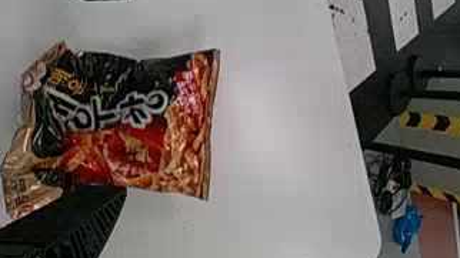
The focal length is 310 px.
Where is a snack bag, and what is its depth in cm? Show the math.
Position in the image: (113, 131)
Endpoints: (21, 129), (209, 138)
Apparent size = sqrt((209 - 21)^2 + (138 - 129)^2) = 188 px
Physical size: about 16.6 cm
Distance = focal length * physical size / apparent size = 310 * 16.6 / 188 = 27.4 cm
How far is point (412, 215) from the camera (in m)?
2.482
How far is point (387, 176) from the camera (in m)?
2.259
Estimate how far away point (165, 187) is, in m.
0.298
